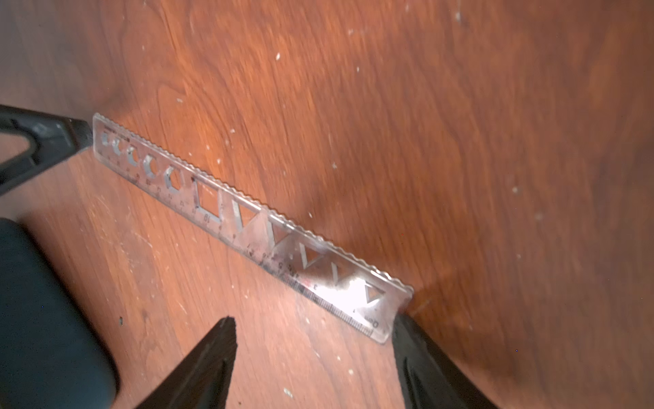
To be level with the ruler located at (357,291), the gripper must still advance 0.9 centimetres.
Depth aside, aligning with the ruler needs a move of 1.6 centimetres to the right and 1.3 centimetres up.
